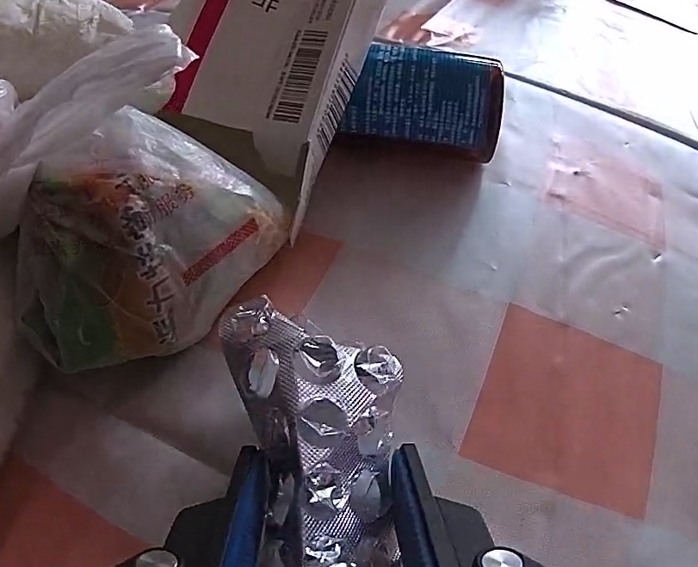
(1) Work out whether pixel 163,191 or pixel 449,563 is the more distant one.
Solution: Pixel 163,191.
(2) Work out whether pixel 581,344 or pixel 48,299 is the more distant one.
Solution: Pixel 581,344.
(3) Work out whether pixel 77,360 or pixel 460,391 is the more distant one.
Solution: Pixel 460,391.
